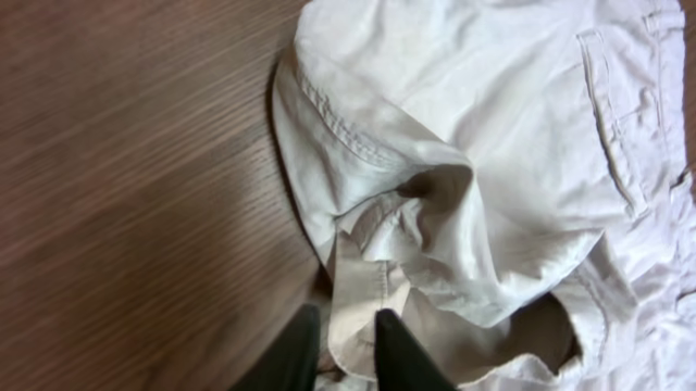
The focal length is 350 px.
### What tool-frame translation puts the tip on the fabric seen at (480, 118)? No need to be exact. Write numbers in words.
Three inches to the right; one inch up; seven inches forward.

